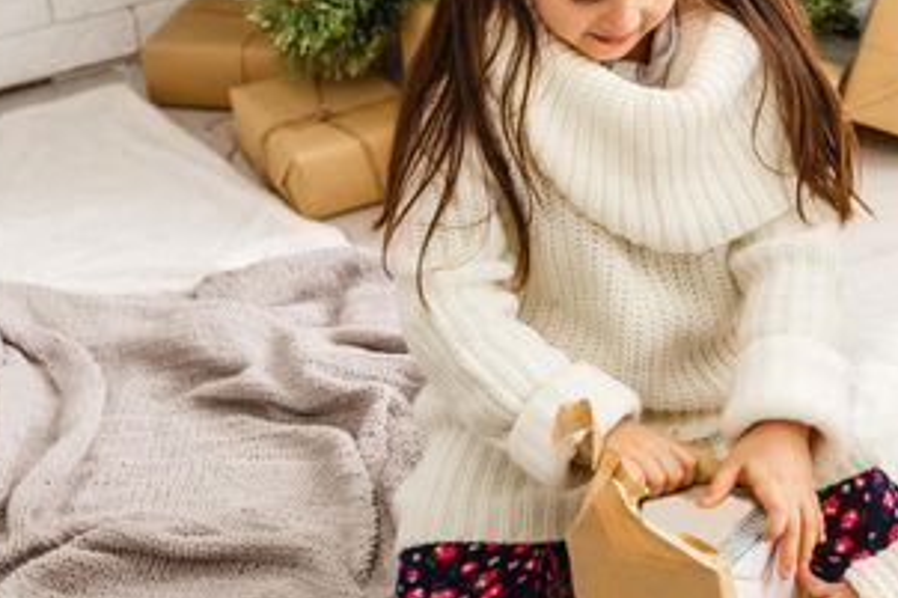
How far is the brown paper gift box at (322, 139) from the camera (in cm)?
229.3
